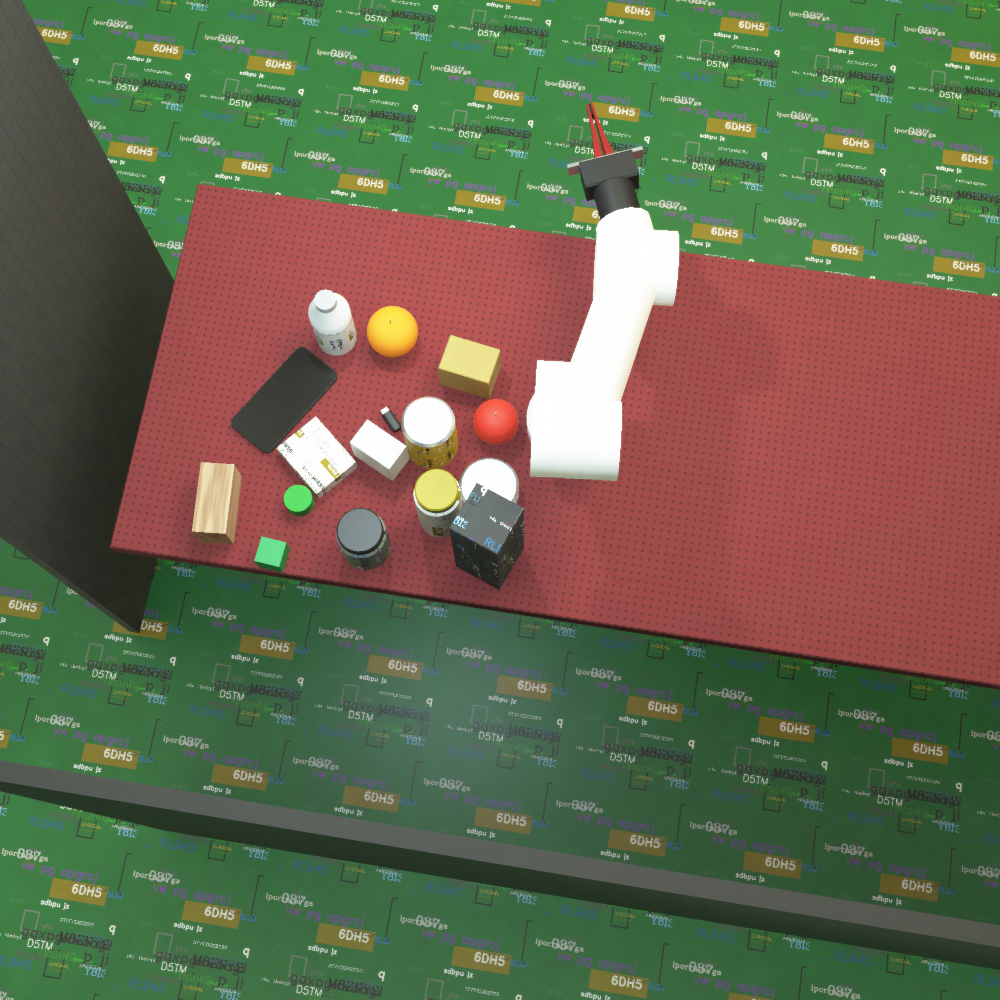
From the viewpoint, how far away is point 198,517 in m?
2.00

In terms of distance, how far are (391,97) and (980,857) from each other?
1.91 metres

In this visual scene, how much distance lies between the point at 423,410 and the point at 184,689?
1.00m

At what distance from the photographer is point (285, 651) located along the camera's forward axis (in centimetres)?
272.9

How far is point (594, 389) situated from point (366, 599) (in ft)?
3.51

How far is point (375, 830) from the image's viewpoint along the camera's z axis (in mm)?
1413

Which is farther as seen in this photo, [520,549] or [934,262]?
[934,262]

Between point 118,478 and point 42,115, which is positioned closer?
point 42,115

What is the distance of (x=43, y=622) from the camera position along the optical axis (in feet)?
9.02

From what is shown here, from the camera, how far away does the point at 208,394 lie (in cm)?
211.3

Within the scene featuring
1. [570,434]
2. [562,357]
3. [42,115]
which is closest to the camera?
[570,434]

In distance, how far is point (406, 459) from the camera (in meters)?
2.07

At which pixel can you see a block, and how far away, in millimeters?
(272, 554), 2008 millimeters

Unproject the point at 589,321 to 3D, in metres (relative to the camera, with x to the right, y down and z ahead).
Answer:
(0.117, -0.233, 1.887)

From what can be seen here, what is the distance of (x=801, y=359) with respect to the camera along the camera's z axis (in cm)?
211.7

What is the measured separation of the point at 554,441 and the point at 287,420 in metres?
0.50

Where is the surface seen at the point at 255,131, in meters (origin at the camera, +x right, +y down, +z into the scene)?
(-0.514, -0.775, 3.036)

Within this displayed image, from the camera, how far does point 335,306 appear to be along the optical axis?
2.01 meters
